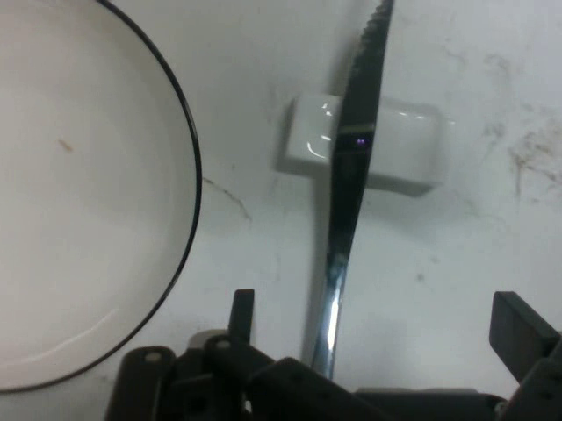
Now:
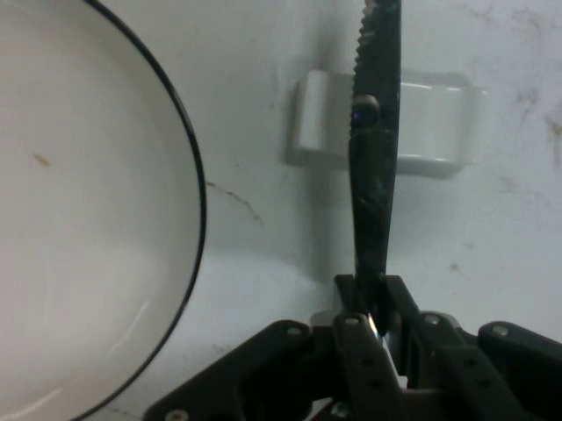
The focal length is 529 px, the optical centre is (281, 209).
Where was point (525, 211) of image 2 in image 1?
[486, 232]
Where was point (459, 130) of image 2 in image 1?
[429, 154]
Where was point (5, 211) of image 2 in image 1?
[30, 190]
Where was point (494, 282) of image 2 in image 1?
[454, 294]
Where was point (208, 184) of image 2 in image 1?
[206, 181]
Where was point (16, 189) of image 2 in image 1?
[41, 172]
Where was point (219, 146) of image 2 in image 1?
[219, 150]
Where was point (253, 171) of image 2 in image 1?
[247, 174]
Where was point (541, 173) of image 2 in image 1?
[502, 199]
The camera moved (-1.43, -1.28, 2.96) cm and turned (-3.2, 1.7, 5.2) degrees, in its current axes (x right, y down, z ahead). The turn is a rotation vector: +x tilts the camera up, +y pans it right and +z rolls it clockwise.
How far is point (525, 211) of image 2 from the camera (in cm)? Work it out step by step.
In image 1: (486, 232)
Lens distortion: small
With the camera's turn undone = (486, 232) rotated by (3.2, -1.7, -5.2) degrees = (468, 185)
Shift in x = 468 - 525 = -57 px
Pixels from centre = 468 - 281 = 187 px
Depth = (focal length · move right - pixels from centre · move ahead) / shift = (529 · (-1.43) - 187 · 2.96) / (-57) = (-756.47 - 553.52) / (-57) = -1309.99 / (-57) = 23.0 cm
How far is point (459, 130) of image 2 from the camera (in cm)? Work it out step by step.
In image 1: (429, 154)
Lens distortion: small
With the camera's turn undone = (429, 154) rotated by (3.2, -1.7, -5.2) degrees = (406, 112)
Shift in x = 406 - 459 = -53 px
Pixels from centre = 406 - 281 = 125 px
Depth = (focal length · move right - pixels from centre · move ahead) / shift = (529 · (-1.43) - 125 · 2.96) / (-53) = (-756.47 - 370) / (-53) = -1126.47 / (-53) = 21.3 cm
